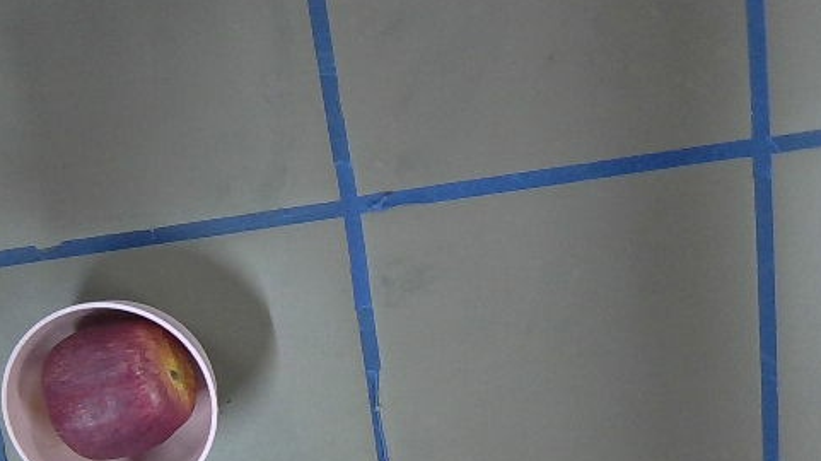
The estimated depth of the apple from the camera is 42.6 cm.
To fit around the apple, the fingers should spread 8.1 cm.
